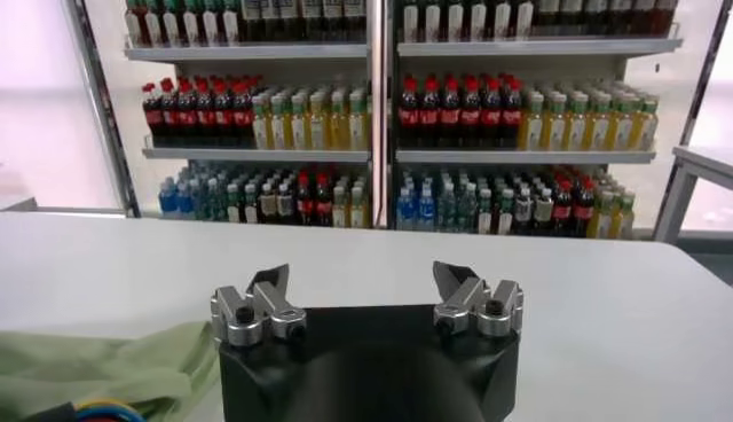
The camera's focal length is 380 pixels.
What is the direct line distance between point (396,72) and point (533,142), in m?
0.534 m
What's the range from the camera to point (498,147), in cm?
135.3 cm
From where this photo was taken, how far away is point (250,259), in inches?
20.7 in
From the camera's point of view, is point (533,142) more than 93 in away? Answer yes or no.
No
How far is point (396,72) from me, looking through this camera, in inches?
49.5 in
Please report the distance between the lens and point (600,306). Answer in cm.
42.4 cm
